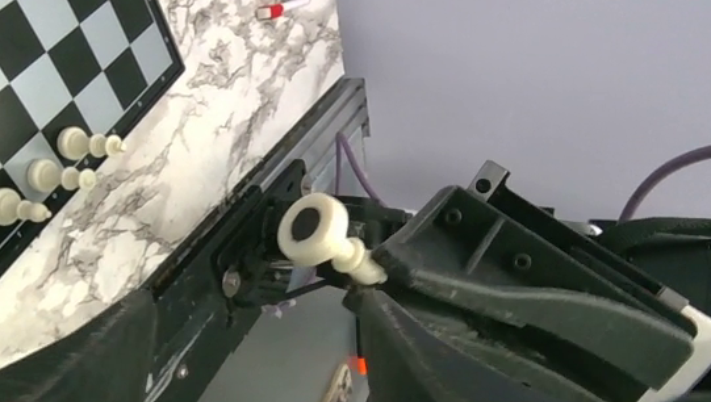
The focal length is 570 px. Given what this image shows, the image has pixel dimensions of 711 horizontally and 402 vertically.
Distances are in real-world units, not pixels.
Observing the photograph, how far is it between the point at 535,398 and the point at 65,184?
284 millimetres

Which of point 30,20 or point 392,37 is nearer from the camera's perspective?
point 30,20

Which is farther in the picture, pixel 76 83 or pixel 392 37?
pixel 392 37

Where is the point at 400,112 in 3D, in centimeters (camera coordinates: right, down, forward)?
(6.0, -12.4, 82.7)

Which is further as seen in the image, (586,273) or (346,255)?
(586,273)

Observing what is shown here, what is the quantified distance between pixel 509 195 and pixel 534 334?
6.1 centimetres

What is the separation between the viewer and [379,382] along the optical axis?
4.60 inches

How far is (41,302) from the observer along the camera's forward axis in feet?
1.09

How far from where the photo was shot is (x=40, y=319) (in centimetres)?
33.2

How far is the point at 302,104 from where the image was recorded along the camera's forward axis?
0.67 meters

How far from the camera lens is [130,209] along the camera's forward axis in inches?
15.90

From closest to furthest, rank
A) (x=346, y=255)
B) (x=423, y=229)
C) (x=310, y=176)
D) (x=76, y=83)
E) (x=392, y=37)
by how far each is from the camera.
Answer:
(x=346, y=255) → (x=423, y=229) → (x=76, y=83) → (x=310, y=176) → (x=392, y=37)

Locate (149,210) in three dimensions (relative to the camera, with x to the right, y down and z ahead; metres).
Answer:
(-0.159, 0.008, 0.424)

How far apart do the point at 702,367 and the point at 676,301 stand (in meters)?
0.03

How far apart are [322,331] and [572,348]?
24.00 inches

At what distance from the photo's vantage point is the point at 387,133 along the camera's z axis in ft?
2.80

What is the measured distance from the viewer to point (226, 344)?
21.31 inches

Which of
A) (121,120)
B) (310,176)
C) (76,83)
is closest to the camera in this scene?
(76,83)

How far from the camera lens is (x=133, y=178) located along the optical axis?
403mm

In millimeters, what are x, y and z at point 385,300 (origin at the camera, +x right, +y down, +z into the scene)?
(7, 23, 131)

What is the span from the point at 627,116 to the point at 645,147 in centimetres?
4.8

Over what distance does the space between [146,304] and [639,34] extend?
694 mm

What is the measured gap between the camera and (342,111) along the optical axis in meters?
0.76
